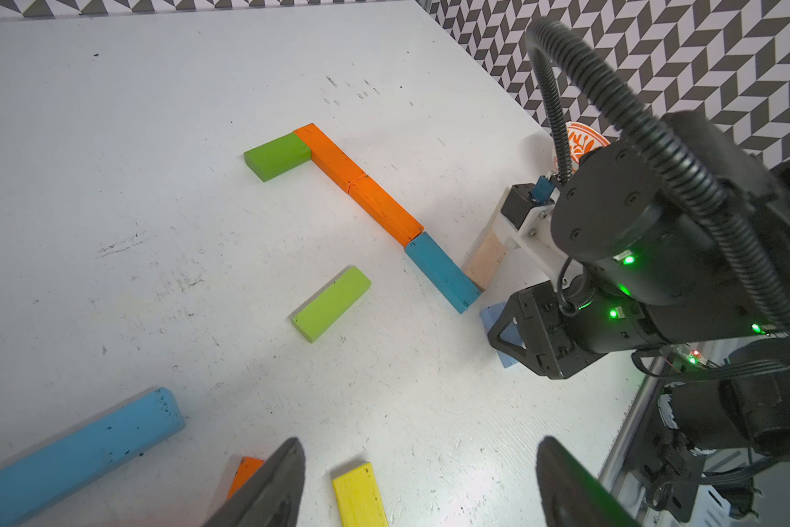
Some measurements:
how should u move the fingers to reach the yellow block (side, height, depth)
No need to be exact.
left by 35 millimeters, down by 140 millimeters and forward by 64 millimeters
